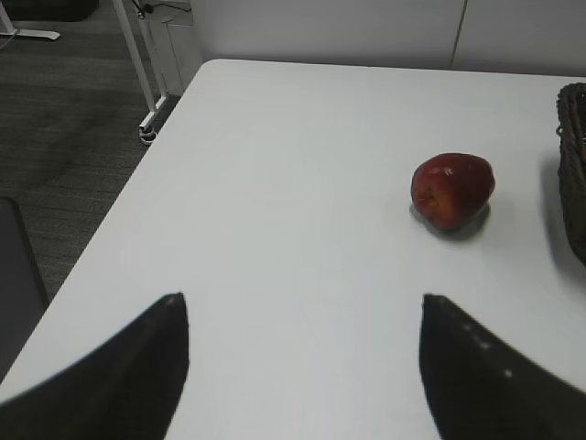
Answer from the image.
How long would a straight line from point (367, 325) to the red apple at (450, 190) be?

Best guess: 0.150 m.

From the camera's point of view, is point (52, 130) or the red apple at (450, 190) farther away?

Point (52, 130), it's more distant.

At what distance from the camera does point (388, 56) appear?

0.692 m.

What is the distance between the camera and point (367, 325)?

That's 0.394 m.

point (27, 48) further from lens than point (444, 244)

Yep.

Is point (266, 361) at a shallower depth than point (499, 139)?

Yep.

